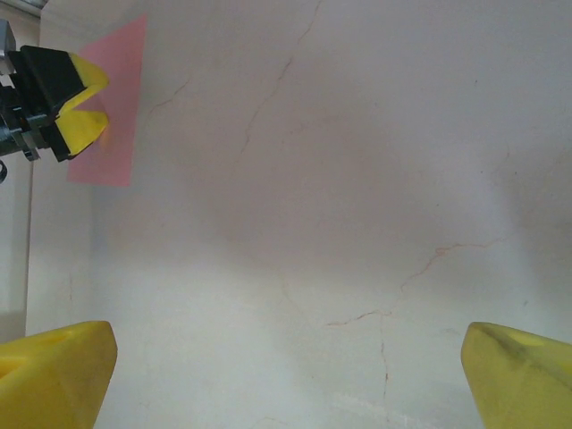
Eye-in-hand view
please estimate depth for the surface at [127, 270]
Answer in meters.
Around 0.387 m
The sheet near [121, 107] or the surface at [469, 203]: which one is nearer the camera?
The surface at [469, 203]
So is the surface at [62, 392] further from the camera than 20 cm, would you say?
Nope
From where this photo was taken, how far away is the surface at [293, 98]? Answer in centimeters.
Around 24.7 cm
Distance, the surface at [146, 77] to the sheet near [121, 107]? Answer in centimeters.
Around 6.0 cm
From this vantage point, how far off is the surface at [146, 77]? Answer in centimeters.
Around 38.6 cm
